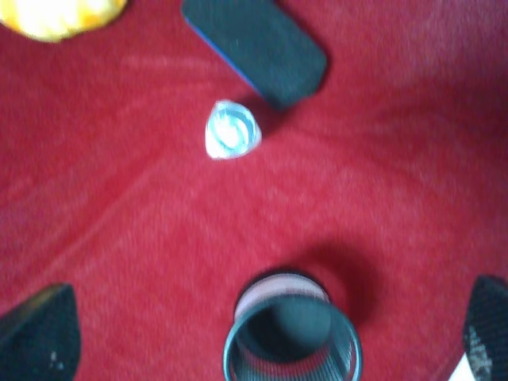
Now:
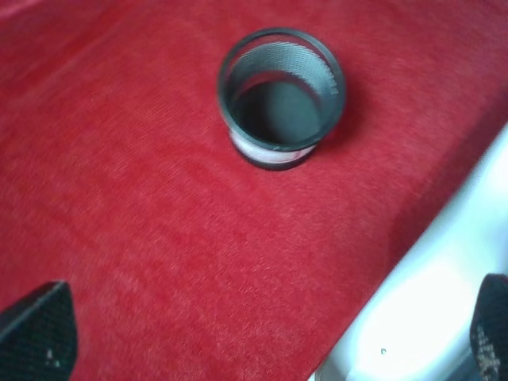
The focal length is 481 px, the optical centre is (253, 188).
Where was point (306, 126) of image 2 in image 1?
[322, 329]
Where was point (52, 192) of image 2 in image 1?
out of view
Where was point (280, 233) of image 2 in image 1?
out of view
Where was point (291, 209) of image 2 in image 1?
out of view
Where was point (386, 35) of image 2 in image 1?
[405, 216]
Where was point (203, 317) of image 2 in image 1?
out of view
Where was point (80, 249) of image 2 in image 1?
out of view
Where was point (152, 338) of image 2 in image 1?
out of view
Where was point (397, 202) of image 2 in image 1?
out of view
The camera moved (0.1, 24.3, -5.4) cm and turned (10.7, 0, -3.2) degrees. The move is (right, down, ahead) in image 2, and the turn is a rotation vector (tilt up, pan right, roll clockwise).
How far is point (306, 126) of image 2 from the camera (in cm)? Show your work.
Same point in image 1: (322, 329)
Lens distortion: small
With the camera's turn undone = (322, 329) rotated by (-10.7, 0, 3.2) degrees = (316, 438)
Disparity in y = 438 - 126 = 312 px
Pixels from centre = 438 - 188 = 250 px
Depth = (focal length · move down - pixels from centre · move ahead) / disparity = (481 · 24.3 - 250 · (-5.4)) / 312 = (11688.3 - (-1350)) / 312 = 13038.3 / 312 = 41.8 cm
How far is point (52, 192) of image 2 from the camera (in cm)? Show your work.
Same point in image 1: out of view, so can't triangulate
Estimated depth ≈ 42.0 cm
